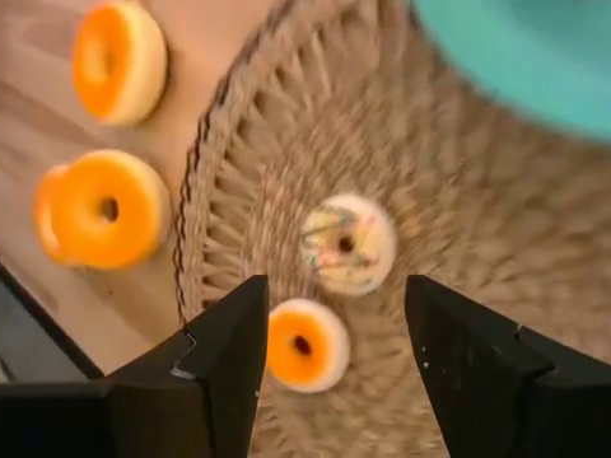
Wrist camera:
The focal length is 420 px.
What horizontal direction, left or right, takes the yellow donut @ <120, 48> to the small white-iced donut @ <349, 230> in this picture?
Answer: Right.
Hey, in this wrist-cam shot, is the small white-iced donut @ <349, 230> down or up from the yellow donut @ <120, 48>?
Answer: Down.
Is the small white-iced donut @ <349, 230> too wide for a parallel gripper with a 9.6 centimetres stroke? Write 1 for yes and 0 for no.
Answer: 0
